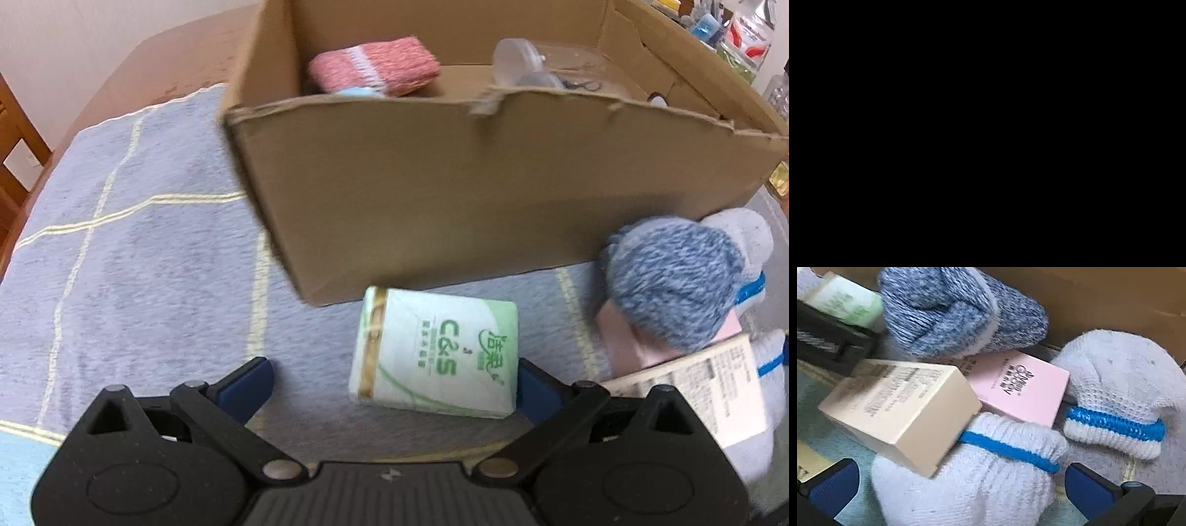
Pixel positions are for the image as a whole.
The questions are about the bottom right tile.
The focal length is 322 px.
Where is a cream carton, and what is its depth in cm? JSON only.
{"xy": [901, 411], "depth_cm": 12.0}
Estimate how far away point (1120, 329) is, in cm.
15.8
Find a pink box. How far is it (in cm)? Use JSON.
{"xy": [1022, 387], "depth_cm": 15.8}
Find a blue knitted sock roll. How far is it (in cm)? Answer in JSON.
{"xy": [957, 309], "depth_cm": 12.6}
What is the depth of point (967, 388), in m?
0.130
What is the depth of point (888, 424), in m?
0.117
